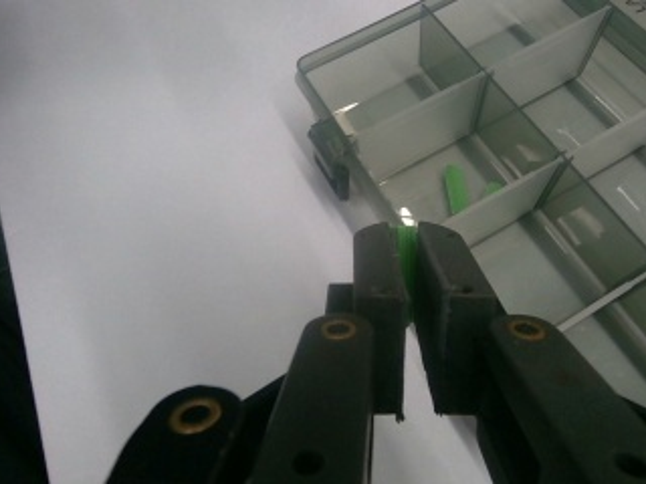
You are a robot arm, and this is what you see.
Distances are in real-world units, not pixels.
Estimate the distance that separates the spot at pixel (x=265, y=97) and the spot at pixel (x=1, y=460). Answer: 21.2 centimeters
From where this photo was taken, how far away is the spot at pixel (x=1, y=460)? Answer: 21.3 centimeters
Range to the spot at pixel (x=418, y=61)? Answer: 21.9 centimeters
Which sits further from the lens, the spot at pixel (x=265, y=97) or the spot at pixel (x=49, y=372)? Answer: The spot at pixel (x=265, y=97)
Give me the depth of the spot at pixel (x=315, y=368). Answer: 6.3 centimeters
